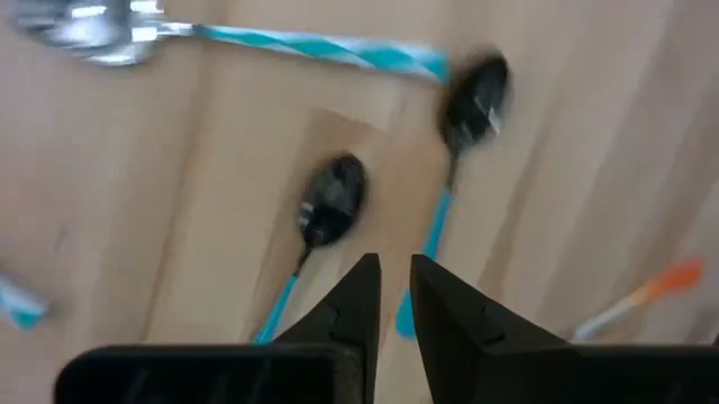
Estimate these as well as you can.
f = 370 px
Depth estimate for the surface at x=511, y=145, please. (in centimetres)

21.3 centimetres

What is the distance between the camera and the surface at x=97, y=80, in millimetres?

182 millimetres

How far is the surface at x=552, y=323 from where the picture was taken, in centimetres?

24.4 centimetres

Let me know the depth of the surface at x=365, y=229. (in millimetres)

215 millimetres

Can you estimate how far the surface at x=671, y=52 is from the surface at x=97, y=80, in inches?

12.5 inches

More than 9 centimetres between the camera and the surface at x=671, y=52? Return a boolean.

True

